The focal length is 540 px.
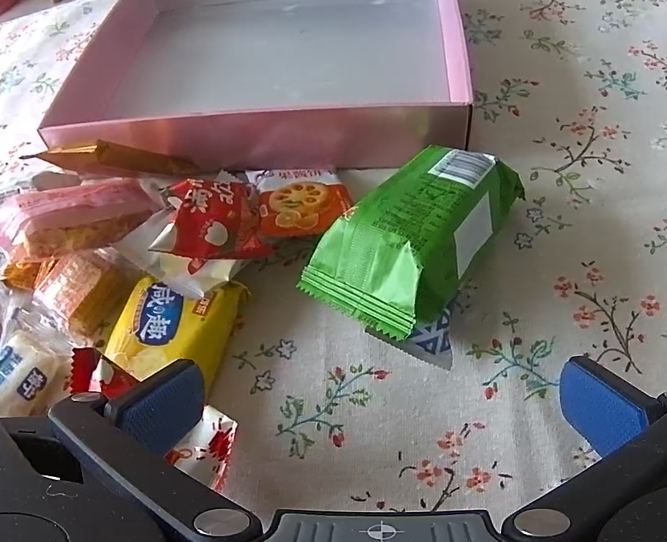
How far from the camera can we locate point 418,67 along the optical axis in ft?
1.122

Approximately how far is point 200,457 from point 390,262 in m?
0.102

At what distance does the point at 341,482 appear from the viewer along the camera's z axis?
21.1 centimetres

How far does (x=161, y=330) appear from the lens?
23.6 centimetres

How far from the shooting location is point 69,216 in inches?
9.60

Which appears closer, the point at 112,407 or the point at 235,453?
the point at 112,407

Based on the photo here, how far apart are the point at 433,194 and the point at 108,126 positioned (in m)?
0.186

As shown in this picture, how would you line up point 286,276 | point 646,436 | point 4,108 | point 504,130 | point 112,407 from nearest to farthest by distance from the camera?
point 646,436, point 112,407, point 286,276, point 504,130, point 4,108

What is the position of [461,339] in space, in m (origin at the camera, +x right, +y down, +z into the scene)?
(0.056, 0.031, 0.237)

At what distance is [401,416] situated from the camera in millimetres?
222

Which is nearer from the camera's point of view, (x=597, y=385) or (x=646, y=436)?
(x=646, y=436)

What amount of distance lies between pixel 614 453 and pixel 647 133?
28.7 centimetres

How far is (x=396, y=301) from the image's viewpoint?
196mm

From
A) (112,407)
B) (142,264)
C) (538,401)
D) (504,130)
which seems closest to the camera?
(112,407)

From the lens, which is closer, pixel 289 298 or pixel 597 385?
pixel 597 385

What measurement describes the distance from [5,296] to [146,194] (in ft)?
0.337

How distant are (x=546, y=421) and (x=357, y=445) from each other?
0.079m

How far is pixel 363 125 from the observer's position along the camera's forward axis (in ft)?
0.891

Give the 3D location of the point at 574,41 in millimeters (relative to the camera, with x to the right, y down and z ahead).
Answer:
(172, -165, 342)

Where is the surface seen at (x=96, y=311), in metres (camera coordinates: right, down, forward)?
(-0.117, 0.021, 0.252)

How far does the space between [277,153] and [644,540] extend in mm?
271

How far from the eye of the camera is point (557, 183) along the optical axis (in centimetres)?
27.4

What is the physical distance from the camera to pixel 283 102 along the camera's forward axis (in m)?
0.337
